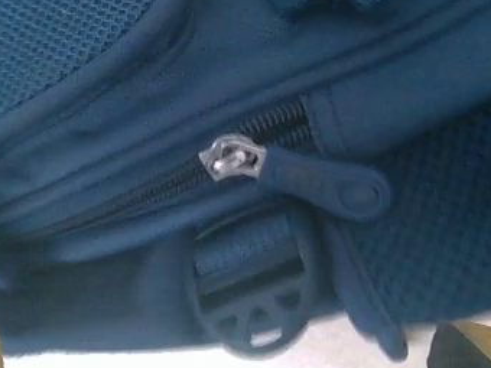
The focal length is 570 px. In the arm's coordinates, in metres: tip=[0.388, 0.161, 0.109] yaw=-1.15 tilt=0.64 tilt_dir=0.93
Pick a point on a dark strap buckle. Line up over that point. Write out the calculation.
Dark strap buckle: at (253, 299)
Going straight down, the gripper lands at: (279, 301)
Gap right in the image ≈ -0.007 m
Gap up in the image ≈ 0.000 m
Image right, in the arm's axes = (cos(yaw), sin(yaw)) = (cos(-1.15), sin(-1.15)) = (0.408, -0.913)
Image up, in the arm's axes = (-sin(yaw), cos(yaw)) = (0.913, 0.408)
Move = gap right * image right + gap up * image up = -0.007 * (0.408, -0.913) + 0.000 * (0.913, 0.408) = (-0.003, 0.006) m
Target = tip + move = (0.388, 0.161) + (-0.003, 0.006) = (0.385, 0.167) m
Length of the move = sqrt((-0.003)^2 + 0.006^2) = 0.007 m
Lined up before moving (within 0.02 m)? 0.007 < 0.02, so yes
